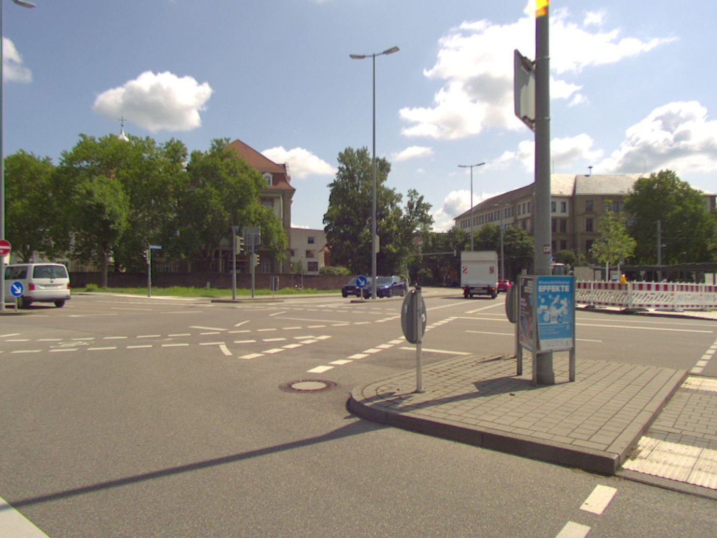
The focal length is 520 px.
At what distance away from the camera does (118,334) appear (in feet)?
43.4

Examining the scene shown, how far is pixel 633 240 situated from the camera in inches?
1396

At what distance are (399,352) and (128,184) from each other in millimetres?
56408

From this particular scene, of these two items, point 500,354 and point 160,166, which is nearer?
point 500,354

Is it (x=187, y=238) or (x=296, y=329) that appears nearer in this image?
(x=296, y=329)

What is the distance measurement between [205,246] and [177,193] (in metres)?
8.58

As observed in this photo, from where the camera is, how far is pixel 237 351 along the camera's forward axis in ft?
33.2

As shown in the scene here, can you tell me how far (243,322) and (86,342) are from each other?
5.40 metres

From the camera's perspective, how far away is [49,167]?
6113 cm

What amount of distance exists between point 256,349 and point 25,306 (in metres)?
16.8

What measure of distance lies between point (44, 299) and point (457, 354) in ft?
62.3

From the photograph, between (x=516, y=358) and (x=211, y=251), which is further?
(x=211, y=251)

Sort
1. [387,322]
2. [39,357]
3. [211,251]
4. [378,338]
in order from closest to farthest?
1. [39,357]
2. [378,338]
3. [387,322]
4. [211,251]

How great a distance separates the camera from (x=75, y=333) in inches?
534

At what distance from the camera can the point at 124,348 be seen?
34.6 ft

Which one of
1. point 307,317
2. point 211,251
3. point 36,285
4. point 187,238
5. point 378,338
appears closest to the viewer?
point 378,338

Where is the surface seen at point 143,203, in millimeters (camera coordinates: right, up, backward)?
(-25464, 7455, -59925)

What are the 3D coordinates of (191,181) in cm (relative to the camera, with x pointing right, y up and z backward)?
(-2105, 1079, -6426)

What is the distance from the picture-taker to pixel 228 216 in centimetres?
6376

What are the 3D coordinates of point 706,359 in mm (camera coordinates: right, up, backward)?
(5766, -1464, -8842)

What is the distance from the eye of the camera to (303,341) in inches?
448

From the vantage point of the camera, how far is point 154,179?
6222 centimetres

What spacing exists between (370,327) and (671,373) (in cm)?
808
